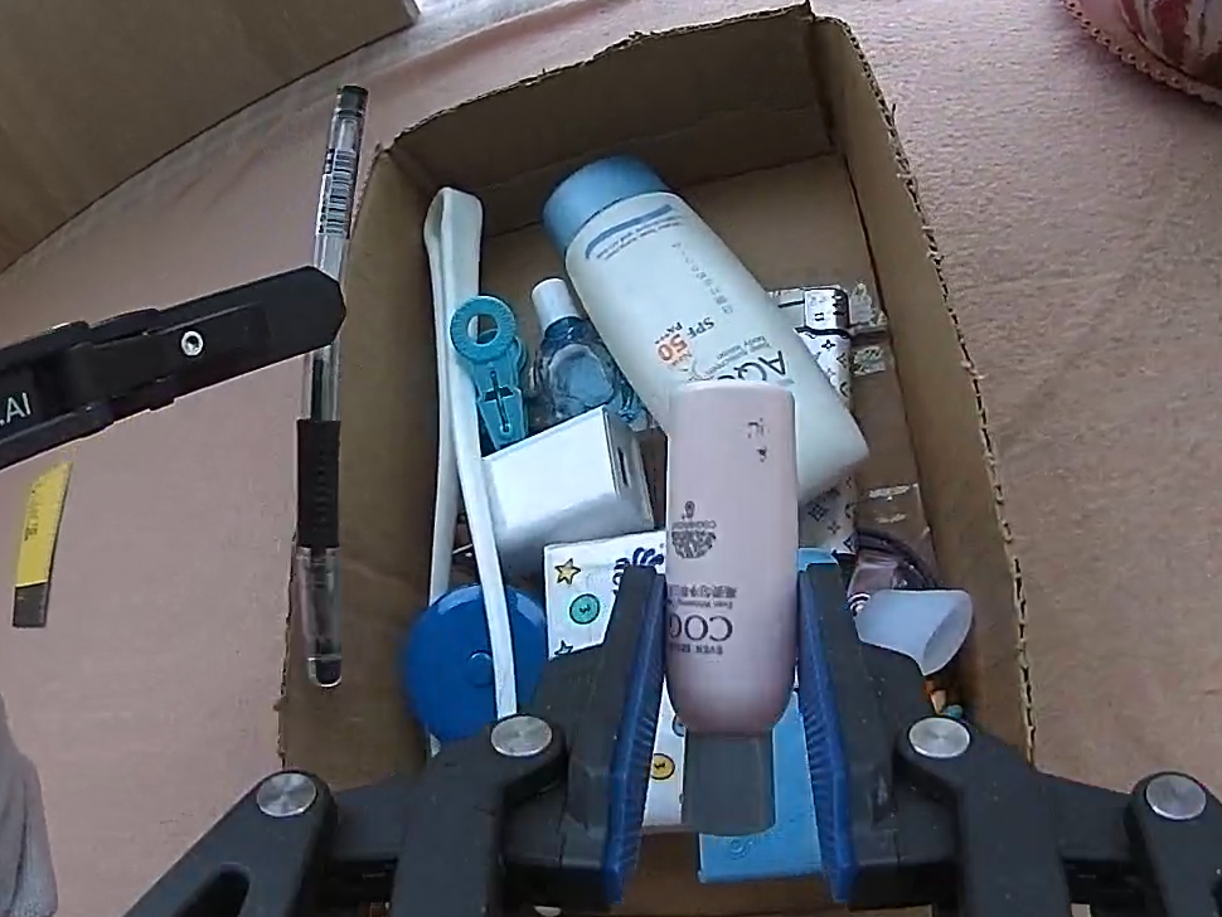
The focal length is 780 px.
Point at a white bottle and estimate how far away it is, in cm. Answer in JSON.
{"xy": [678, 313], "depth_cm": 21.3}
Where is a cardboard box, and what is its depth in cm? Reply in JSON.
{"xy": [762, 119], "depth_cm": 26.0}
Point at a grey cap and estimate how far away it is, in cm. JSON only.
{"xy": [727, 772], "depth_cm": 10.6}
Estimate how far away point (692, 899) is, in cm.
17.3
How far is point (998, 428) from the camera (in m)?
0.217
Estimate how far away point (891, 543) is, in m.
0.200
